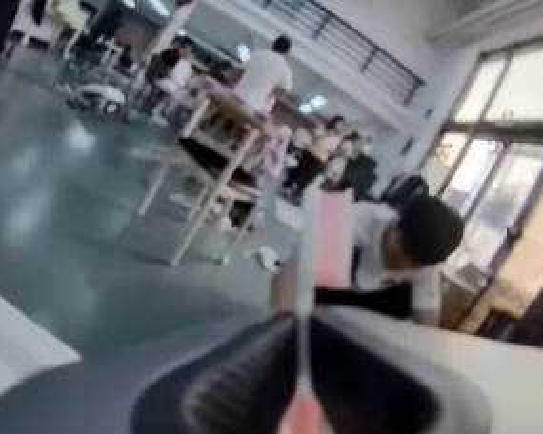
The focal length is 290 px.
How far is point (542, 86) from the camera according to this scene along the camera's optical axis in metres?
2.71

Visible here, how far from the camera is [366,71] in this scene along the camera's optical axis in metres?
5.27

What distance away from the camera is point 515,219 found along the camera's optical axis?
262.1cm

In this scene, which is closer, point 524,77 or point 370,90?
point 524,77

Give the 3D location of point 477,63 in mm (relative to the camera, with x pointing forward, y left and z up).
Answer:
(4263, -4044, 2902)

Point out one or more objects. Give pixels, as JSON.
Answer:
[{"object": "toothbrush", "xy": [326, 248]}]

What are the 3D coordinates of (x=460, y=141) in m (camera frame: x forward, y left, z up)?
(4.167, -3.222, 1.204)

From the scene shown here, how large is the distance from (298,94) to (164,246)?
6484 mm

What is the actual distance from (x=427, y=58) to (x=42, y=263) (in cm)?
699.0

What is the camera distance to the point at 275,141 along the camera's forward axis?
1.55 metres

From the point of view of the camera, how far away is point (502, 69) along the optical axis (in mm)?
3548

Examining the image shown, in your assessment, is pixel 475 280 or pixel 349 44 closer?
pixel 475 280

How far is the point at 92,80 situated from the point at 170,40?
2.07 metres

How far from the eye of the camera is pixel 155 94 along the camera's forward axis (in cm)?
385.5

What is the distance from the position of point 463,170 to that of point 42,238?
4802 millimetres

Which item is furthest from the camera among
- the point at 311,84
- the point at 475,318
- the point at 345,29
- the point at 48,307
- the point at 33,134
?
the point at 311,84

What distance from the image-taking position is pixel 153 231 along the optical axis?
1.29 meters

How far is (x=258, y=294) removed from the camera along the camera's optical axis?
132.7cm
